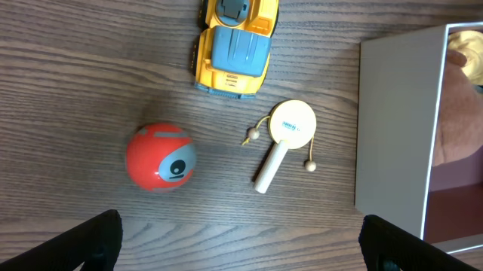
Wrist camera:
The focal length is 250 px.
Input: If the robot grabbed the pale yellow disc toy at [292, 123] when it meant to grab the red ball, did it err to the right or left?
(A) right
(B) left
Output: A
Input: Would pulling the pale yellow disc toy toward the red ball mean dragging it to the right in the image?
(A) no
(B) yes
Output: A
